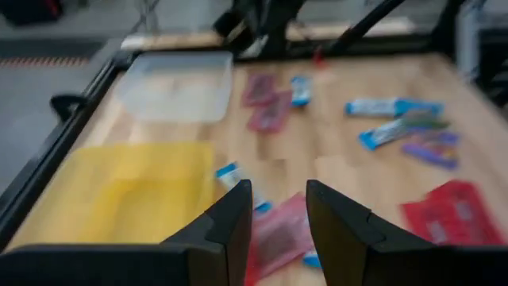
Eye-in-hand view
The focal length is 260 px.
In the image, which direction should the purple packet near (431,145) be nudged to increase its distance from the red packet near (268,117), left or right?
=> right
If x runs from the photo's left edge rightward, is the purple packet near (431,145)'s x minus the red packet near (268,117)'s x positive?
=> yes
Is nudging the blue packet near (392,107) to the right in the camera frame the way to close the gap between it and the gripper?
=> no
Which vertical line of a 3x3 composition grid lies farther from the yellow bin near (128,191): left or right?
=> right
